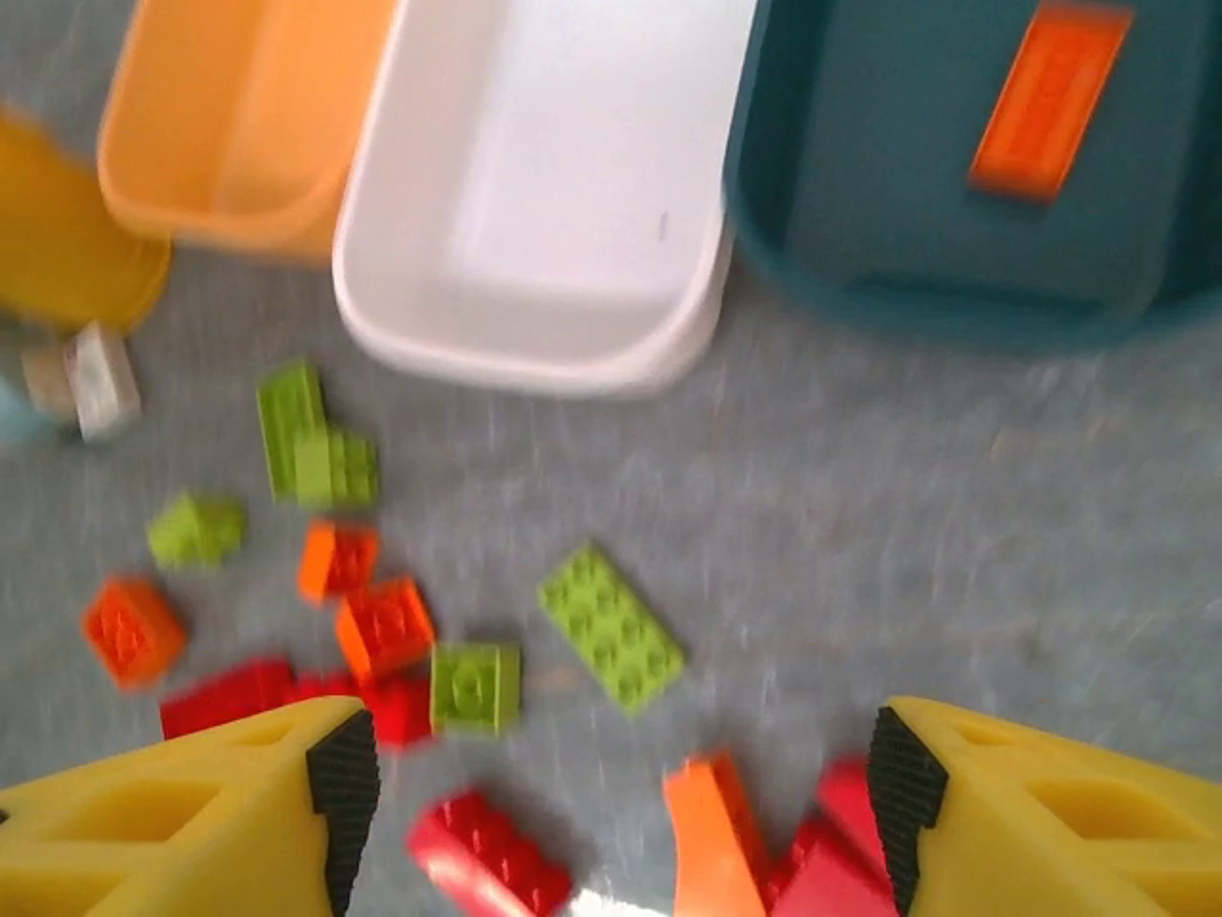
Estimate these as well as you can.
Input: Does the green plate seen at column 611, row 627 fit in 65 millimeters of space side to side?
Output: yes
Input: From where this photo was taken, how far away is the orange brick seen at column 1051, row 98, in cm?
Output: Roughly 26.7 centimeters.
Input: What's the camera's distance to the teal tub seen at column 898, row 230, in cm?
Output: The teal tub seen at column 898, row 230 sits about 29.4 centimeters away.
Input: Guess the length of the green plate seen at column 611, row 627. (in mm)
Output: 65 millimeters.
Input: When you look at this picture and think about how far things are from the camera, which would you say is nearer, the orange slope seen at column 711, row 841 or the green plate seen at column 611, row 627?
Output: The orange slope is the nearer one.
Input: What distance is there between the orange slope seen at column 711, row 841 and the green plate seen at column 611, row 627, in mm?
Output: ~86 millimeters
